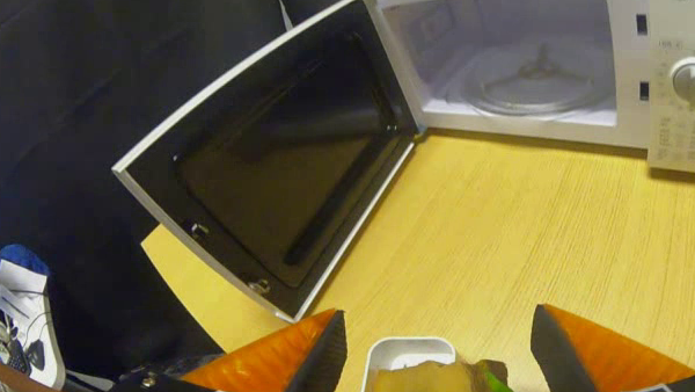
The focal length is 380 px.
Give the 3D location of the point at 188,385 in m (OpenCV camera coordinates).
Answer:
(-0.046, 0.057, 0.083)

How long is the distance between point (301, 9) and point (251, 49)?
20.8cm

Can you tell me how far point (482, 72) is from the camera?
48.6 centimetres

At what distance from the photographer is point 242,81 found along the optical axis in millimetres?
291

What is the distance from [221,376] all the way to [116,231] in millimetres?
1097

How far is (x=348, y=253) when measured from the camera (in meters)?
0.429

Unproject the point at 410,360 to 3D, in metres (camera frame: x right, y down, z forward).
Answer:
(0.044, 0.157, 0.285)

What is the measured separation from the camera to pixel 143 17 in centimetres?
84.4

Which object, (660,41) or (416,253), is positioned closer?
(660,41)

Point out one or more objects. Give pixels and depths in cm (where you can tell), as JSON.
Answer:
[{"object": "small white tray", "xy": [393, 361], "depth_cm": 28.8}, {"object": "wooden table", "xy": [672, 280], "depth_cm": 21.3}, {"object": "white microwave", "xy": [601, 42]}]

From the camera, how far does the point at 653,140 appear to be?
0.848ft

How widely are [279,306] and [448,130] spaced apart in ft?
1.110

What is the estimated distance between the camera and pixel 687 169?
251 mm

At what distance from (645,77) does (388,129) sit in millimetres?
300

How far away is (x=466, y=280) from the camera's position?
12.84 inches

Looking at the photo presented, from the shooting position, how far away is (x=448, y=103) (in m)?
0.472

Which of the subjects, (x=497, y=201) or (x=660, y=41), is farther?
(x=497, y=201)
